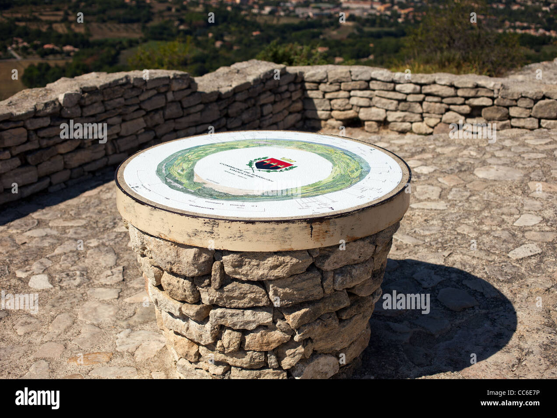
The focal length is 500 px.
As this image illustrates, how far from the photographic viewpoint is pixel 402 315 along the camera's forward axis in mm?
3906

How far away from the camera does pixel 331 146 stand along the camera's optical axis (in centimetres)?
376

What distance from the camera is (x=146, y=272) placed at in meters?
3.08

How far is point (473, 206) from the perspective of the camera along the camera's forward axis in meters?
5.27

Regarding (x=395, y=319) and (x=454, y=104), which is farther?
(x=454, y=104)

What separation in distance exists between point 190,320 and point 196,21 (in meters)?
15.5

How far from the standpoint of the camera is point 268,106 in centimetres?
778

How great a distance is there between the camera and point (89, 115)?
232 inches

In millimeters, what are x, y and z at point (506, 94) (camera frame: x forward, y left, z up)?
(7097, -3220, 1616)

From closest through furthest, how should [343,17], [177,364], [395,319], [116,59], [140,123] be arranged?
[177,364]
[395,319]
[140,123]
[343,17]
[116,59]

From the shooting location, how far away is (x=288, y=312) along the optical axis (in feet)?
9.14

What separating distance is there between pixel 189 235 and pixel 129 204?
1.55 ft

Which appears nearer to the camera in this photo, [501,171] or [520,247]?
[520,247]

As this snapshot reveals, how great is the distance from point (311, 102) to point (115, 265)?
190 inches

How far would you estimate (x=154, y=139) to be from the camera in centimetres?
673

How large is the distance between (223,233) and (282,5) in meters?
22.1

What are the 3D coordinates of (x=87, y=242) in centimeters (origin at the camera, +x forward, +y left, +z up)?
(494, 188, -33)

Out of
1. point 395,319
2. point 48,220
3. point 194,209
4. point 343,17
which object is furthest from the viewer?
point 343,17

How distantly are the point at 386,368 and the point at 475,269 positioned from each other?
4.80ft

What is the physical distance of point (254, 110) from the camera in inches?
300

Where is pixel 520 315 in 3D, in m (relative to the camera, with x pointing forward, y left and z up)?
(3.70, -1.79, -0.79)

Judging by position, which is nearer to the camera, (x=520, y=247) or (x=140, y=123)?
(x=520, y=247)

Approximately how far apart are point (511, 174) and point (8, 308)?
17.4 ft
